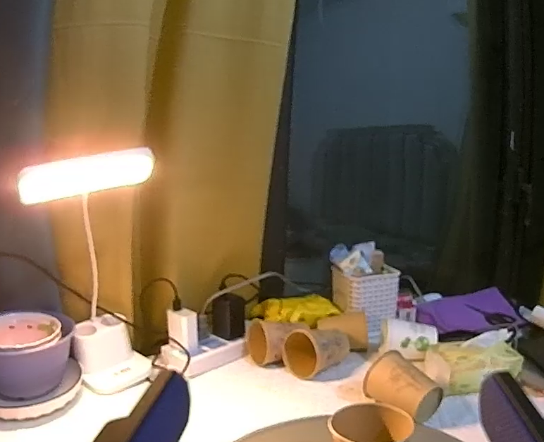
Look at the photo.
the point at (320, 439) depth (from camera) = 432 millimeters
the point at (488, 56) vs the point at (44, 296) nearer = the point at (44, 296)
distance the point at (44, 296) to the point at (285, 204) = 444 millimeters
